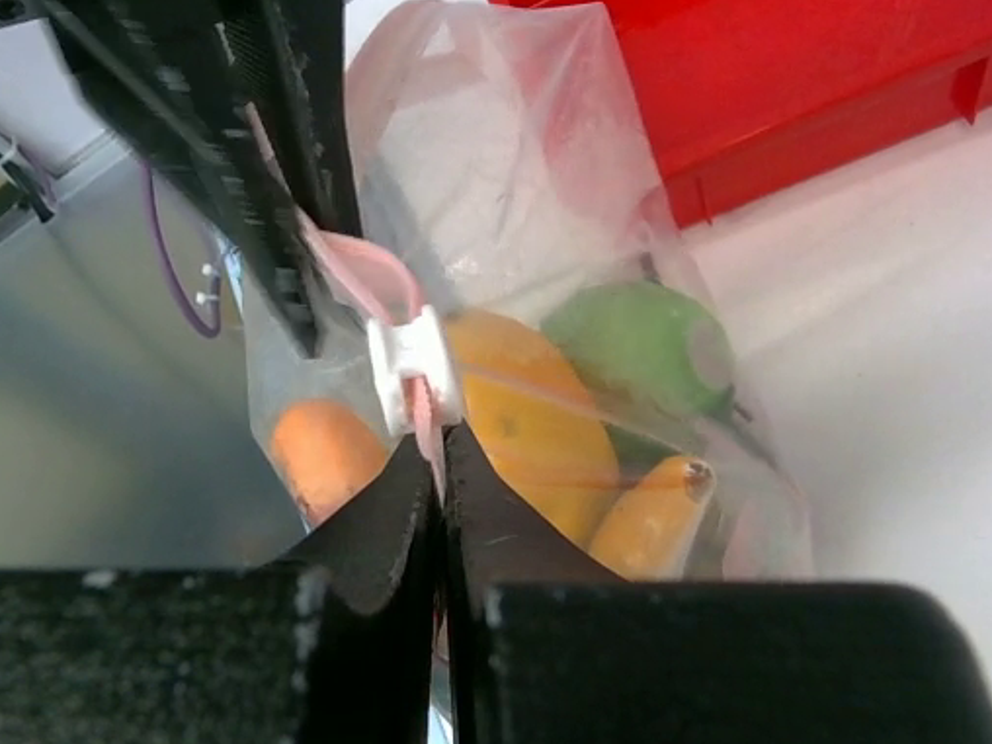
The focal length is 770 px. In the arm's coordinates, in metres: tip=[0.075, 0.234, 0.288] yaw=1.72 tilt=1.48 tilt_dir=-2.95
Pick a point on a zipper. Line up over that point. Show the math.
Zipper: at (350, 274)
Going straight down, the gripper lands at: (434, 469)
Gap right in the picture ≈ -0.003 m
Gap up in the picture ≈ 0.027 m
Picture right, in the arm's axes = (cos(yaw), sin(yaw)) = (cos(1.72), sin(1.72)) = (-0.149, 0.989)
Picture up, in the arm's axes = (-sin(yaw), cos(yaw)) = (-0.989, -0.149)
Move = gap right · picture right + gap up · picture up = -0.003 · (-0.149, 0.989) + 0.027 · (-0.989, -0.149) = (-0.026, -0.007) m
Target = tip + move = (0.075, 0.234) + (-0.026, -0.007) = (0.049, 0.227) m
Distance to move = √((-0.026)² + (-0.007)²) = 0.027 m
Lined up before the move (within 0.02 m)? 0.027 ≥ 0.02, so no
